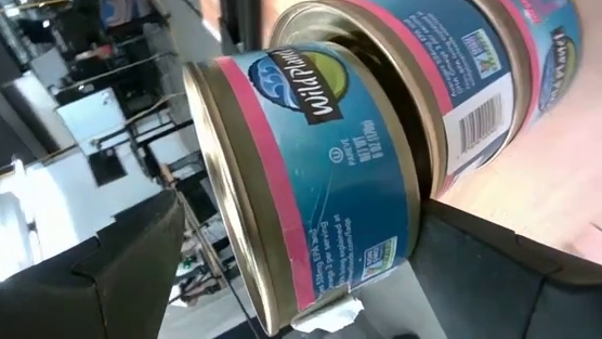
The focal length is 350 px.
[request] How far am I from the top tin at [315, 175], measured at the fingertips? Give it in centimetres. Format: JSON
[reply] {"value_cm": 3.3}
